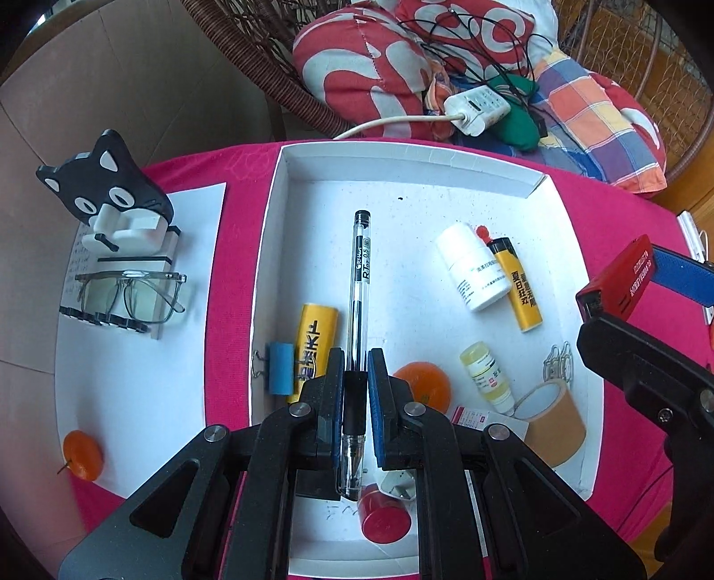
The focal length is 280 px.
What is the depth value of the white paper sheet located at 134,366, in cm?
16.5 cm
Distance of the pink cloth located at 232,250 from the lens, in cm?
20.0 cm
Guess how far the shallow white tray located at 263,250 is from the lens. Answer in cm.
16.1 cm
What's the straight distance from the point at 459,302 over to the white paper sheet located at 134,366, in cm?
26.5 cm
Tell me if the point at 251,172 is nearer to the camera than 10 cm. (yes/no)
no
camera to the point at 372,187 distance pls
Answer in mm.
224 mm
